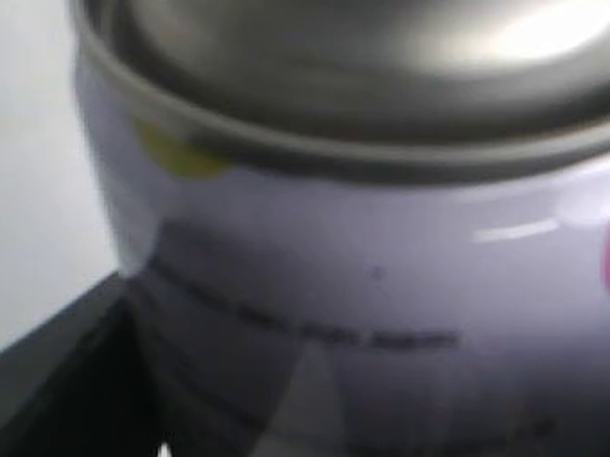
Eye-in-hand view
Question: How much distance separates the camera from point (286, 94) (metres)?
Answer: The depth is 0.067 metres.

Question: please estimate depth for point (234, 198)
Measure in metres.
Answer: The depth is 0.067 metres.

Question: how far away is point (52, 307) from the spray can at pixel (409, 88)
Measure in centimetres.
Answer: About 17.6 centimetres apart.

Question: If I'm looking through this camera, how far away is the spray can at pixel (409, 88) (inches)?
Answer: Its depth is about 2.6 inches.

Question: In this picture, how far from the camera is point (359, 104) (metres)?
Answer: The depth is 0.066 metres.

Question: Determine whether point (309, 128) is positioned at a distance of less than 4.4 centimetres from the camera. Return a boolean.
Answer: false

